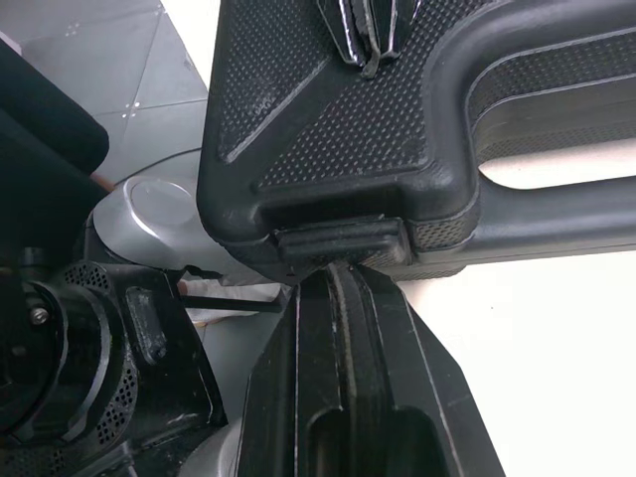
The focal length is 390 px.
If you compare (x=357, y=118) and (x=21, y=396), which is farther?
(x=21, y=396)

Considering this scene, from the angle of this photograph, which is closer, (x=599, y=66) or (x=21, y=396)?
(x=599, y=66)

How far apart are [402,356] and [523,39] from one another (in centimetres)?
7.7

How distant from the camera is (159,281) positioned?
29.7 cm

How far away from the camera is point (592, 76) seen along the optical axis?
9.4 centimetres

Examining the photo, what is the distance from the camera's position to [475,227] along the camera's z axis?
0.093m

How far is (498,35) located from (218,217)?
0.253 ft

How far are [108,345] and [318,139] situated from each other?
20.2cm

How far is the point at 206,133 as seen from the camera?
106 mm

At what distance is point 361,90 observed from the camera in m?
0.090

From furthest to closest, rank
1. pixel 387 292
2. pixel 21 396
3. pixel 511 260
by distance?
pixel 21 396
pixel 511 260
pixel 387 292

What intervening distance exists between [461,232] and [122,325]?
22.4 centimetres

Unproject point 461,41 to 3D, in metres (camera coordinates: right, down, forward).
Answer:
(0.033, -0.045, 0.087)

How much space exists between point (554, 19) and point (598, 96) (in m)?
0.028

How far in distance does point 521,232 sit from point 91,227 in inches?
13.28

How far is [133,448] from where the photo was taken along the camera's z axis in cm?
23.0

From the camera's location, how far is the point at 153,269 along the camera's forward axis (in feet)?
0.997

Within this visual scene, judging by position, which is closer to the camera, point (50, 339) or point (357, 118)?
point (357, 118)

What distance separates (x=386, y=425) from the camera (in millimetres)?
57

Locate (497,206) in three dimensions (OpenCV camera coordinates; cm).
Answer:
(4.5, -0.9, 9.6)

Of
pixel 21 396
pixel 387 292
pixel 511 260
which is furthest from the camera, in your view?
pixel 21 396

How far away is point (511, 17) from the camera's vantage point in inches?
3.37

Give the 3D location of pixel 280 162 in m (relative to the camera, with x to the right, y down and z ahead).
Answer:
(-0.009, -0.019, 0.093)
